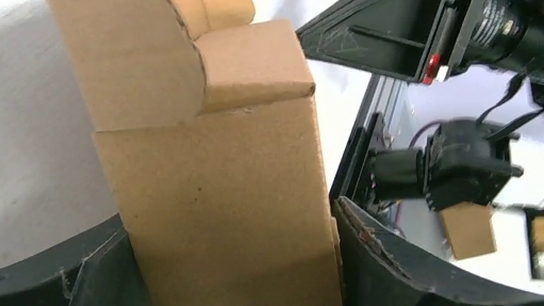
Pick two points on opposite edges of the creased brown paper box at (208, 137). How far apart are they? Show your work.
Real size: about 5.2 cm
Edge pixels: (105, 173), (313, 102)
Size in pixels = sqrt((313 - 105)^2 + (173 - 102)^2) = 220 px
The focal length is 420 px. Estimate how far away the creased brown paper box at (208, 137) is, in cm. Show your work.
Distance = focal length * real size / size in pixels = 420 * 5.2 / 220 = 9.9 cm
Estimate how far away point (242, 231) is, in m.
0.105
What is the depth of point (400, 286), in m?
0.075
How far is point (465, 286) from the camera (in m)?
0.070
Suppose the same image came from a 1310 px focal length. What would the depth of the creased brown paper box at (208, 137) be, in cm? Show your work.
Distance = focal length * real size / size in pixels = 1310 * 5.2 / 220 = 31.0 cm
